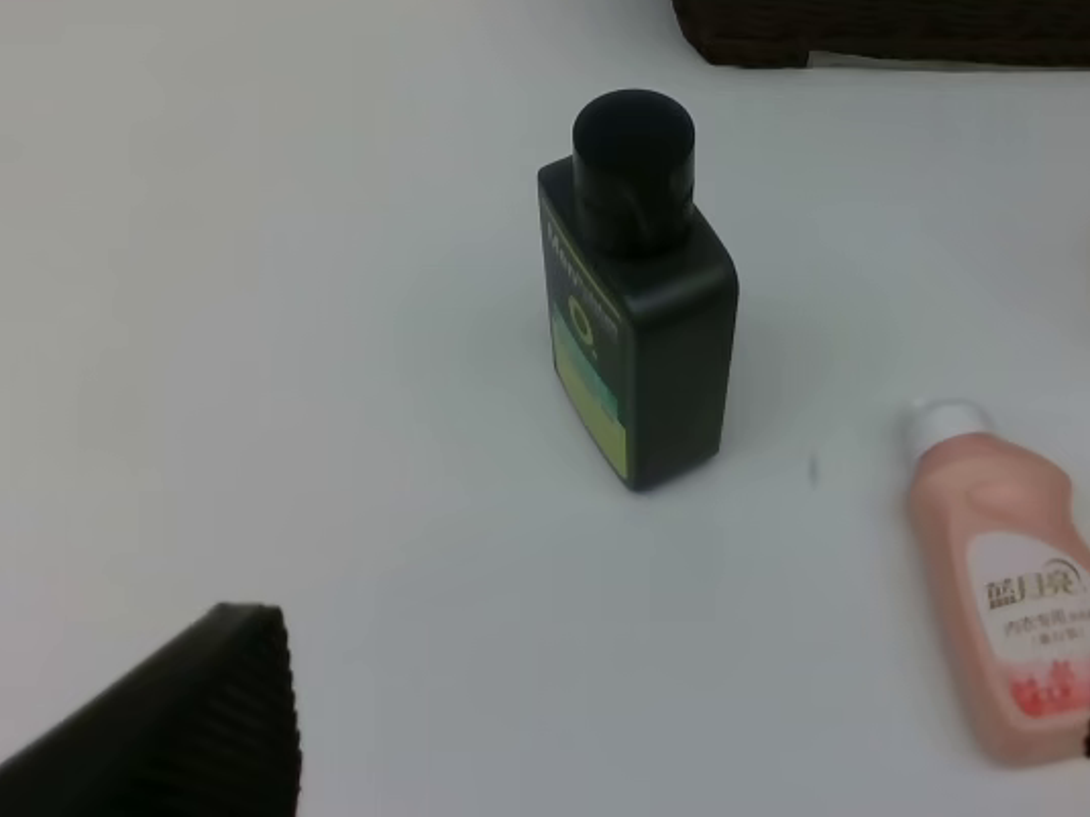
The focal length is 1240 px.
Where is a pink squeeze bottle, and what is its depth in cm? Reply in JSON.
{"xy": [1023, 591], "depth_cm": 36.8}
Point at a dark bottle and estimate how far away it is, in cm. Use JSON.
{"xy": [642, 292], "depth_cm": 34.0}
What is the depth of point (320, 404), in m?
0.44
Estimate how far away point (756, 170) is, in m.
0.51
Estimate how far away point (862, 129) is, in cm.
52.9
